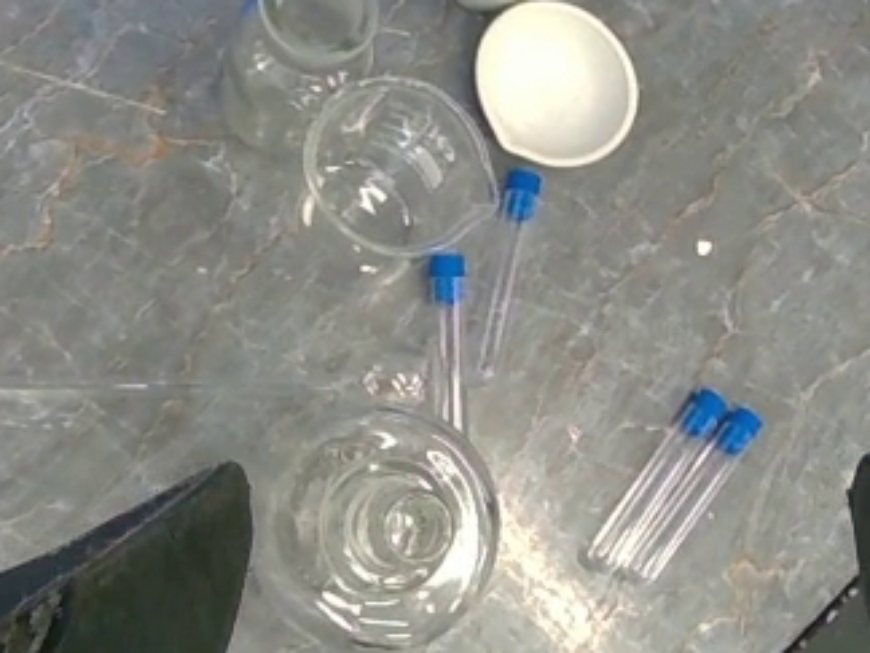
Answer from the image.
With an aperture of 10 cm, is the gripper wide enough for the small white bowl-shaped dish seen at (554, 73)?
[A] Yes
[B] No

[A]

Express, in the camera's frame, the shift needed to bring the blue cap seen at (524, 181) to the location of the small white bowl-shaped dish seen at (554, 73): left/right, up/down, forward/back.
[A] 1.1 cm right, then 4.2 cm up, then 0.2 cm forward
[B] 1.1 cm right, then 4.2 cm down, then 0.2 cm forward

[A]

